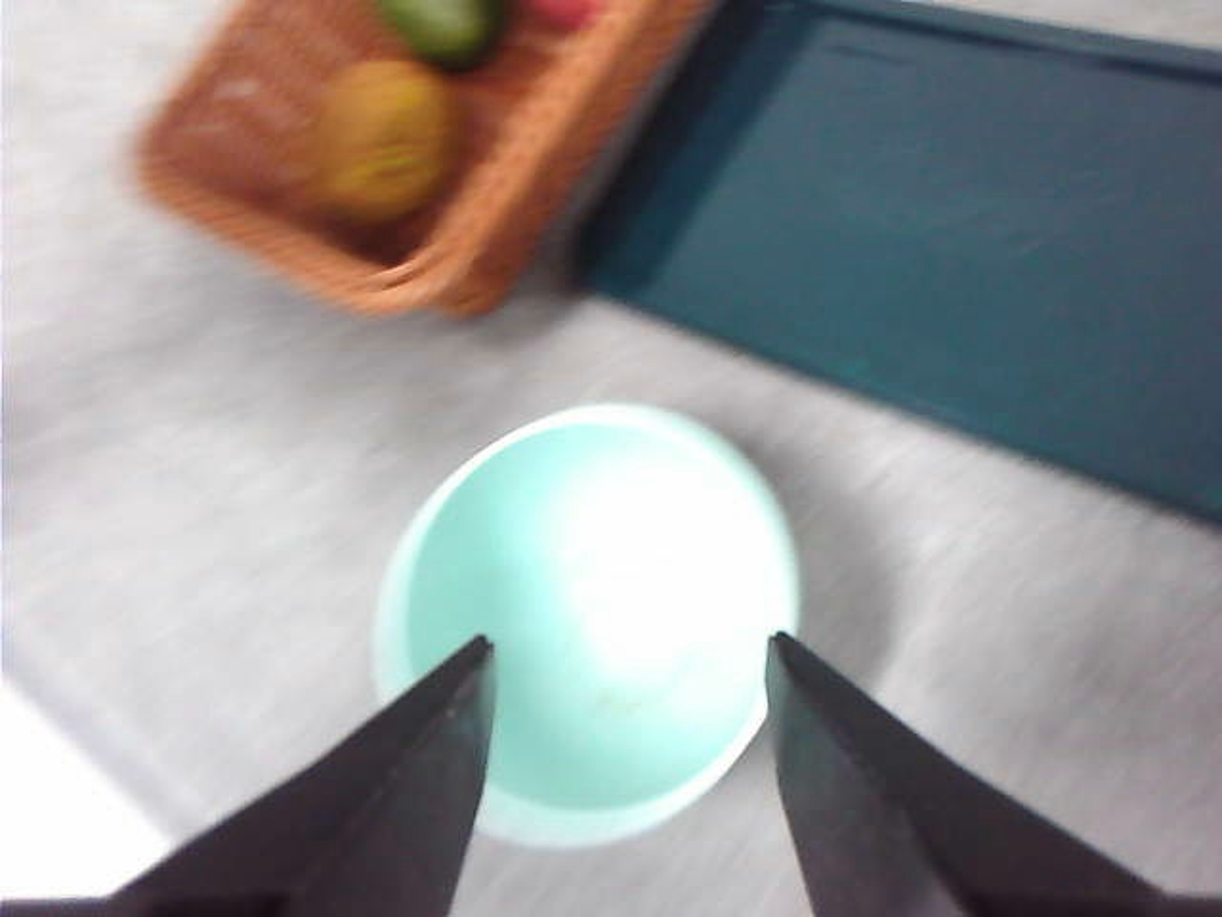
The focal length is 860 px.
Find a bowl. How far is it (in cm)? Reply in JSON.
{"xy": [590, 612], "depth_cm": 29.5}
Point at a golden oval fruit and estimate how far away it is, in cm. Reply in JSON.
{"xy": [386, 134], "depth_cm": 35.3}
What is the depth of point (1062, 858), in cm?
7.0
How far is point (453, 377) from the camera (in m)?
0.351
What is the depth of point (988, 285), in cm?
29.1
